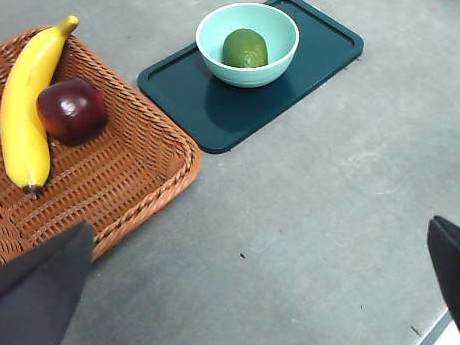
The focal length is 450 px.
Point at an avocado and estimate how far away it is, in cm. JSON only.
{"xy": [246, 48], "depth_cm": 51.4}
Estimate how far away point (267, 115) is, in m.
0.511
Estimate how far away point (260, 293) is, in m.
0.397
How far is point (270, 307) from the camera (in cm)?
38.9
